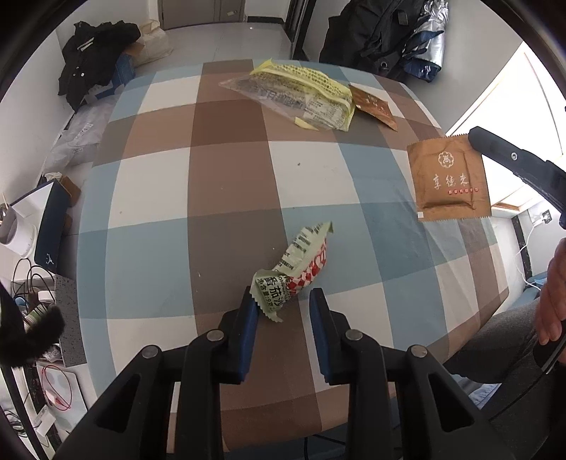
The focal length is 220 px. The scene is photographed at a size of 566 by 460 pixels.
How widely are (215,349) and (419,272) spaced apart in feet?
0.53

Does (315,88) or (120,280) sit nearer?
(120,280)

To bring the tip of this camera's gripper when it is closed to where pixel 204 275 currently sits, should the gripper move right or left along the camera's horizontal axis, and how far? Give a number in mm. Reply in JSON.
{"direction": "left", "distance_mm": 47}

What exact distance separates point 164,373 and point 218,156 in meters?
0.15

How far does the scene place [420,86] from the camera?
319mm

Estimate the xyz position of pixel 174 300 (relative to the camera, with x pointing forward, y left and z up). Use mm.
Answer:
(116, 64, -35)

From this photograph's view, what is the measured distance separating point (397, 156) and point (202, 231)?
7.80 inches

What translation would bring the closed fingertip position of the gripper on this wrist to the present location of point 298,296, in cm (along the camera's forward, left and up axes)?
(0.1, -1.0, 0.1)

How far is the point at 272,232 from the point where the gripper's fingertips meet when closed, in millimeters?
43

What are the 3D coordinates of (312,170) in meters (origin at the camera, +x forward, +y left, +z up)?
(0.164, -0.023, 0.056)

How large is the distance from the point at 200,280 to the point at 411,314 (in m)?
0.15

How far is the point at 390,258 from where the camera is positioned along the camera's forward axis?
0.15 meters

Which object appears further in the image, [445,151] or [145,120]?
[145,120]

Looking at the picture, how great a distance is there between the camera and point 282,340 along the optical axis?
0.12 metres

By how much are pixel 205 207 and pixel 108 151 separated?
0.398 ft

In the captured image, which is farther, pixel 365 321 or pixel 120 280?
pixel 365 321

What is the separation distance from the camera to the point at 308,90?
17.8 centimetres

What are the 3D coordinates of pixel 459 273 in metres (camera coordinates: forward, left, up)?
(0.160, -0.173, -0.031)

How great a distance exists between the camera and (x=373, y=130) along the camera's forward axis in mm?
197

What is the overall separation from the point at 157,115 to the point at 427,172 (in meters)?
0.24

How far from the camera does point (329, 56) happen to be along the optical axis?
0.41 meters

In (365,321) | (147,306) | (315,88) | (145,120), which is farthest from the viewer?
(315,88)

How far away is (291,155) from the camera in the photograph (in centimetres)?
16.5

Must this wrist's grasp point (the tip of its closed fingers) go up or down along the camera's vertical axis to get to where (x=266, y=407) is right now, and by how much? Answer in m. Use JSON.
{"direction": "down", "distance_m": 0.066}

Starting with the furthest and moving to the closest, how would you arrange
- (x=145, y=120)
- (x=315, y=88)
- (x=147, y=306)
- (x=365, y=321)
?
(x=315, y=88), (x=145, y=120), (x=365, y=321), (x=147, y=306)

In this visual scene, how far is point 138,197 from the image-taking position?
0.13 metres

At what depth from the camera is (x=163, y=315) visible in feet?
0.36
